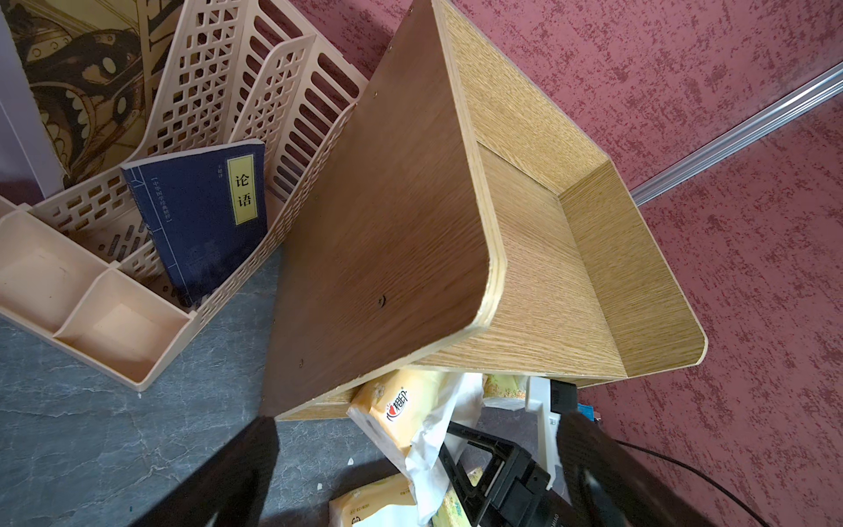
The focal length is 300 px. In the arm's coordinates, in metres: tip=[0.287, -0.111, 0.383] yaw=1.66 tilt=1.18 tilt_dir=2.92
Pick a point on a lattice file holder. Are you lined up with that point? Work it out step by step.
Lattice file holder: pixel (77, 269)
Where the gripper would land if it went straight down: (227, 467)
Error right in the image ~ -0.198 m
Error up in the image ~ 0.157 m
Image right, in the arm's axes = (cos(yaw), sin(yaw)) = (cos(1.66), sin(1.66)) = (-0.089, 0.996)
Image up, in the arm's axes = (-sin(yaw), cos(yaw)) = (-0.996, -0.089)
Move = error right * image right + error up * image up = -0.198 * (-0.089, 0.996) + 0.157 * (-0.996, -0.089) = (-0.139, -0.211) m
New position = tip + move = (0.287, -0.111) + (-0.139, -0.211) = (0.148, -0.322) m
Distance to move = sqrt((-0.139)**2 + (-0.211)**2) = 0.253 m
Lined up (within 0.02 m)? 0.253 >= 0.02, so no
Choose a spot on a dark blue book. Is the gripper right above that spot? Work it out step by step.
Dark blue book: pixel (197, 191)
Where the gripper would land if it went straight down: (227, 467)
Error right in the image ~ -0.124 m
Error up in the image ~ 0.230 m
Image right, in the arm's axes = (cos(yaw), sin(yaw)) = (cos(1.66), sin(1.66)) = (-0.089, 0.996)
Image up, in the arm's axes = (-sin(yaw), cos(yaw)) = (-0.996, -0.089)
Move = error right * image right + error up * image up = -0.124 * (-0.089, 0.996) + 0.230 * (-0.996, -0.089) = (-0.218, -0.144) m
New position = tip + move = (0.287, -0.111) + (-0.218, -0.144) = (0.069, -0.255) m
Distance to move = sqrt((-0.218)**2 + (-0.144)**2) = 0.261 m
Lined up (within 0.02 m)? 0.261 >= 0.02, so no
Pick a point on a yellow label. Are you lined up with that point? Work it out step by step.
Yellow label: pixel (241, 165)
Where the gripper would land if it went straight down: (227, 467)
Error right in the image ~ -0.096 m (as if seen from straight overhead; perspective puts the point's pixel right of the landing spot)
Error up in the image ~ 0.273 m
Image right, in the arm's axes = (cos(yaw), sin(yaw)) = (cos(1.66), sin(1.66)) = (-0.089, 0.996)
Image up, in the arm's axes = (-sin(yaw), cos(yaw)) = (-0.996, -0.089)
Move = error right * image right + error up * image up = -0.096 * (-0.089, 0.996) + 0.273 * (-0.996, -0.089) = (-0.263, -0.120) m
New position = tip + move = (0.287, -0.111) + (-0.263, -0.120) = (0.024, -0.231) m
Distance to move = sqrt((-0.263)**2 + (-0.120)**2) = 0.289 m
Lined up (within 0.02 m)? 0.289 >= 0.02, so no
